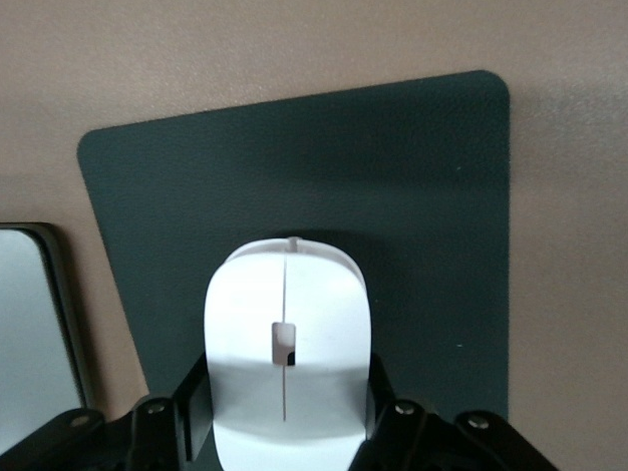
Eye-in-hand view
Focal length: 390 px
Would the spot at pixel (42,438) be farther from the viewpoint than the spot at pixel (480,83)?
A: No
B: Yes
A
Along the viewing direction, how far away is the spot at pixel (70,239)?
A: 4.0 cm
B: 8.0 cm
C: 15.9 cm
C
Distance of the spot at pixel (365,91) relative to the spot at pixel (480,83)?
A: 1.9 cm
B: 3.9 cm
B
